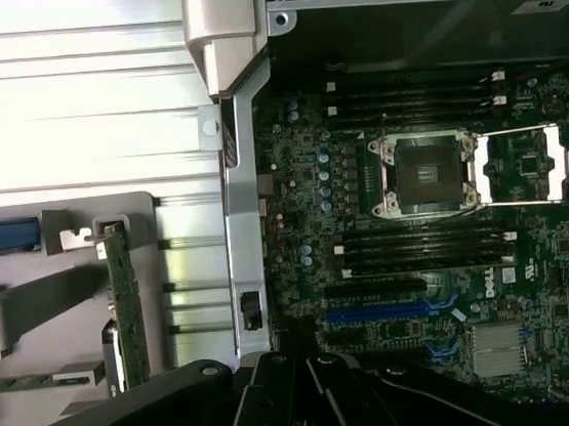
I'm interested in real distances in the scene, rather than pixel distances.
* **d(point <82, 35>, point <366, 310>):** 36 cm
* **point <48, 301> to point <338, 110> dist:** 27 cm
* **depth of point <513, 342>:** 36 cm
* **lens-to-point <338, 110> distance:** 35 cm
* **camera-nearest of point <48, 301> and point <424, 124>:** point <48, 301>
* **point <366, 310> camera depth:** 35 cm
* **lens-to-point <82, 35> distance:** 36 cm
